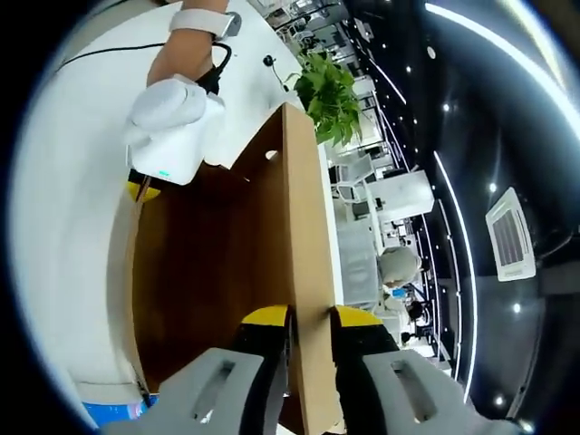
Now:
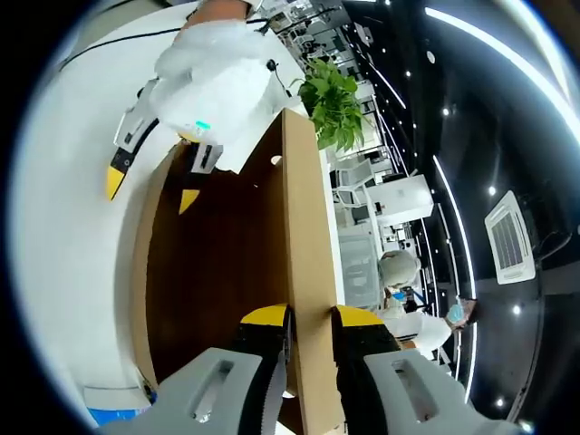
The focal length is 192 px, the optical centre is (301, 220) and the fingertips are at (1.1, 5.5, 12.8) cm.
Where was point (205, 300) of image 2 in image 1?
[197, 296]
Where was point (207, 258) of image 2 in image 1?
[199, 254]
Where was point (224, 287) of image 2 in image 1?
[216, 283]
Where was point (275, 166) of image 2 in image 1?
[270, 161]
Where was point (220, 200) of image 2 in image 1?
[211, 196]
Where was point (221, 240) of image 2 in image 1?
[213, 236]
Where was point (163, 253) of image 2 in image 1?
[152, 247]
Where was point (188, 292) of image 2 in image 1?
[181, 288]
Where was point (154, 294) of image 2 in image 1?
[143, 288]
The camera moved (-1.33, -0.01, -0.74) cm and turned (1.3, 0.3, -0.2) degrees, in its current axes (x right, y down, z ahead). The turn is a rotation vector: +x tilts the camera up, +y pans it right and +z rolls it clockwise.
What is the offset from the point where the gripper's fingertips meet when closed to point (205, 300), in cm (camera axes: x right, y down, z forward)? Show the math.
In image 1: (197, 296)
Lens distortion: too large to triangulate
Depth by eye ≈ 25.3 cm
Right of the camera ≈ -14.9 cm
Down from the camera ≈ 12.4 cm
Offset = (right, down, depth) − fingertips = (-14.9, 12.4, 25.3) − (1.1, 5.5, 12.8) = (-16.0, 6.9, 12.5) cm
Is that point where the fingertips would close? no
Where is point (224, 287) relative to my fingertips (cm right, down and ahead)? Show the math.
In image 1: (216, 283)
Lens distortion: too large to triangulate
Depth by eye ≈ 27.3 cm
Right of the camera ≈ -12.2 cm
Down from the camera ≈ 10.6 cm
Offset = (right, down, depth) − fingertips = (-12.2, 10.6, 27.3) − (1.1, 5.5, 12.8) = (-13.3, 5.1, 14.5) cm
Is that point where the fingertips would close? no
